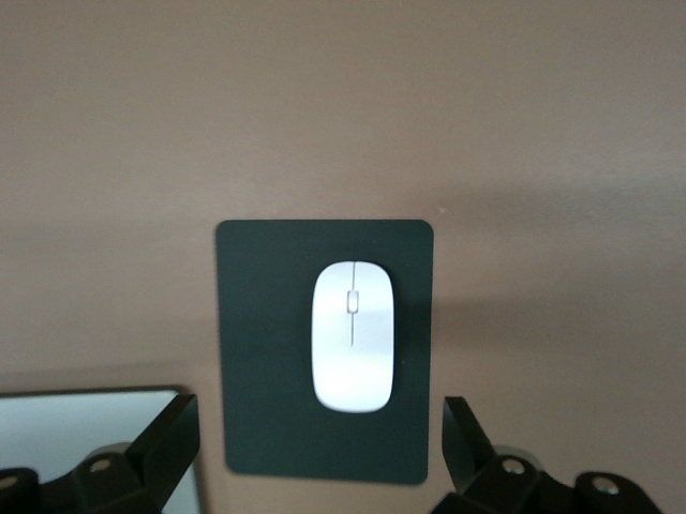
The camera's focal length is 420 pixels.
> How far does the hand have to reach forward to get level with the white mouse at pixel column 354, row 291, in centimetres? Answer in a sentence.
Along where the gripper points, the separation between its tips and the white mouse at pixel column 354, row 291 is 12.4 cm.
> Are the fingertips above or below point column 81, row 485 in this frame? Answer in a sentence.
In the frame, the fingertips are above point column 81, row 485.
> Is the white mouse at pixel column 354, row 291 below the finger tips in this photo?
No.
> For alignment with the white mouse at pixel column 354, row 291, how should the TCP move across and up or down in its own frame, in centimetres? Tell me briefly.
It's 1.5 cm to the right and 3.1 cm up.
